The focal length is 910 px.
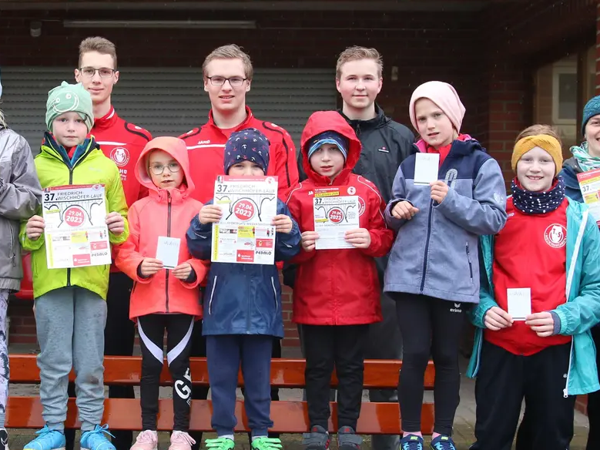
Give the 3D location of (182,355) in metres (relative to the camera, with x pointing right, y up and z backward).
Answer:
(-0.57, -0.63, -4.39)

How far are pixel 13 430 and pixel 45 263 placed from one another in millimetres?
3075

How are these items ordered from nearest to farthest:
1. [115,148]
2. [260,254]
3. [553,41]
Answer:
[260,254]
[115,148]
[553,41]

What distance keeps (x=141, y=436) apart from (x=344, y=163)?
1.61m

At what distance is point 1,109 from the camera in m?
9.15

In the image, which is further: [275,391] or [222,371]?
[275,391]

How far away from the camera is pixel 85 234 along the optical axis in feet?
13.3

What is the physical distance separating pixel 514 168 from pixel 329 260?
97 cm

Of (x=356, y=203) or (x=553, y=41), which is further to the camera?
(x=553, y=41)

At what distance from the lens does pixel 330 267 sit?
4.35 meters

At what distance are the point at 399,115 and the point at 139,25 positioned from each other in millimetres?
2744

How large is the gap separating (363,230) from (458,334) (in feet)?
2.12

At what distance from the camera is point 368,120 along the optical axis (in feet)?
15.6

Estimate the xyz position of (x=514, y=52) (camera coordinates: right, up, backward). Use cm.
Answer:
(198, 160, -867)

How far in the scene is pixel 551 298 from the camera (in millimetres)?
4076

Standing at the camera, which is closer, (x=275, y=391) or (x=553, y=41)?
(x=275, y=391)

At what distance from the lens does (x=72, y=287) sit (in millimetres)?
4215

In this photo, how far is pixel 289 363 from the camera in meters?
4.77

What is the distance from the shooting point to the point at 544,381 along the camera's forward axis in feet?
13.5

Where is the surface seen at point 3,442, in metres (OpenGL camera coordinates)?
(-1.33, -0.98, -4.00)

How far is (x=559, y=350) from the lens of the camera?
4.13 metres

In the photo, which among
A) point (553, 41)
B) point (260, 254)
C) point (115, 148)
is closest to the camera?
point (260, 254)

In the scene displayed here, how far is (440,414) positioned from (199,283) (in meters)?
1.27
